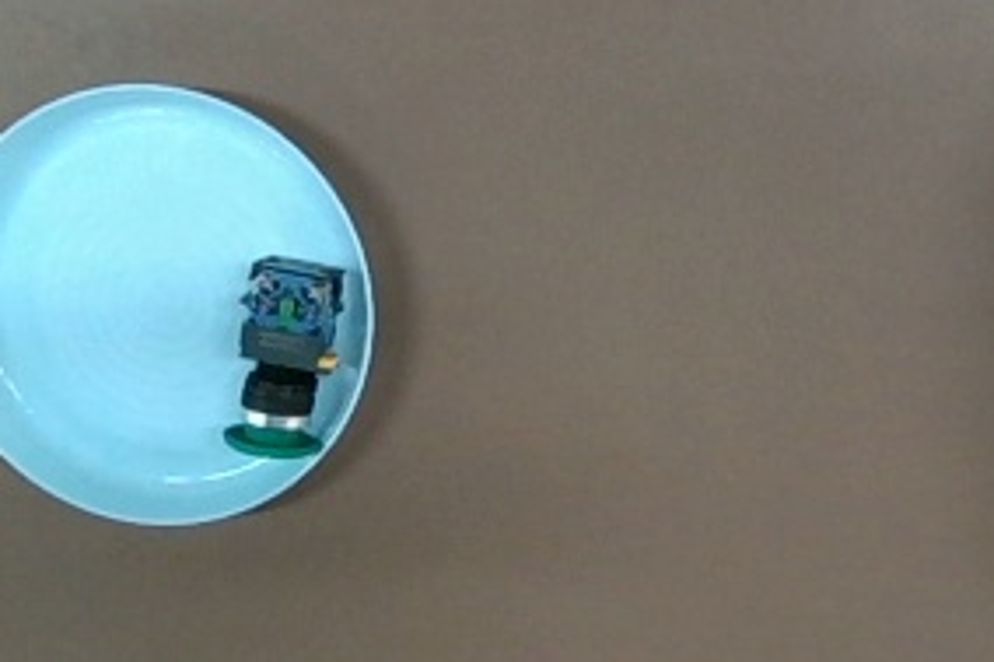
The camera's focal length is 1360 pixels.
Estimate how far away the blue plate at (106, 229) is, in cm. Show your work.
Actual size ≈ 18.7 cm
Edges: (3, 455), (302, 155)
Apparent size = √((302 - 3)² + (455 - 155)²) = 424 px
Distance = focal length · actual size / apparent size = 1360 · 18.7 / 424 = 60.0 cm
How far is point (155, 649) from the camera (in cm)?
60.5
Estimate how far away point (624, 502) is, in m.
0.583
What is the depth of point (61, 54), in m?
0.566
